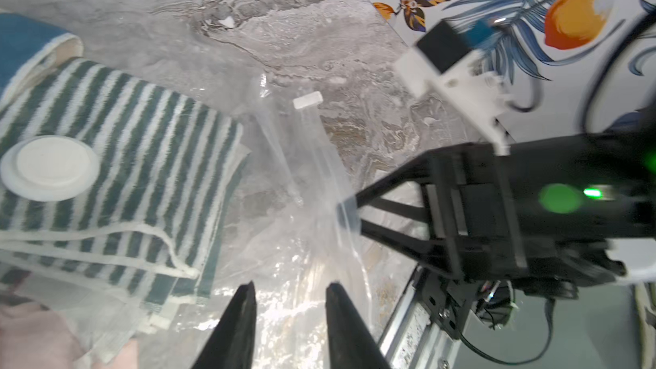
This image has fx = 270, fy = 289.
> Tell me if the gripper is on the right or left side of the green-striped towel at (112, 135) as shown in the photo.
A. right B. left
A
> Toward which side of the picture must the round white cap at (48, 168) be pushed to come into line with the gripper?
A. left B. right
B
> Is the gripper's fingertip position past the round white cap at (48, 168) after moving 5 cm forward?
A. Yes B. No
B
